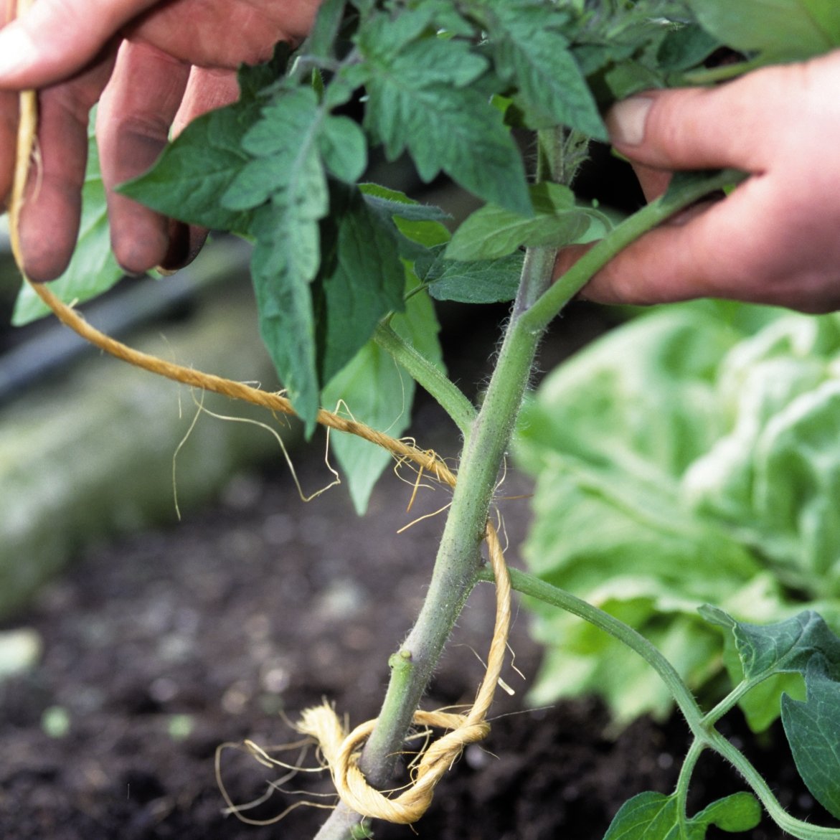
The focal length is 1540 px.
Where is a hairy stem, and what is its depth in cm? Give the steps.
Pixel: (452, 554)
Endpoints: (343, 839), (553, 260)
Apparent span = sqrt((553 - 343)^2 + (839 - 260)^2) = 616 px
Actual span ≈ 18.6 cm
Depth = focal length * actual span / apparent span = 1540 * 18.6 / 616 = 46.5 cm
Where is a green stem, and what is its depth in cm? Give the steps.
Pixel: (619, 244)
Endpoints: (521, 321), (732, 170)
Apparent span = sqrt((732 - 521)^2 + (321 - 170)^2) = 259 px
Actual span ≈ 7.2 cm
Depth = focal length * actual span / apparent span = 1540 * 7.2 / 259 = 42.8 cm
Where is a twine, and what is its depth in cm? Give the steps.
Pixel: (426, 458)
Endpoints: (14, 0), (455, 758)
Apparent span = sqrt((455 - 14)^2 + (758 - 0)^2) = 877 px
Actual span ≈ 26.9 cm
Depth = focal length * actual span / apparent span = 1540 * 26.9 / 877 = 47.2 cm
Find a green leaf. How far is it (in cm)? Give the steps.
Pixel: (290, 280)
Endpoints: (300, 151), (308, 431)
Apparent span = sqrt((308 - 300)^2 + (431 - 151)^2) = 280 px
Actual span ≈ 7.1 cm
Depth = focal length * actual span / apparent span = 1540 * 7.1 / 280 = 39.0 cm
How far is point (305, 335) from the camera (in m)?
0.39
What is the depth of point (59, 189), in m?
0.44
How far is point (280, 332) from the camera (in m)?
0.39
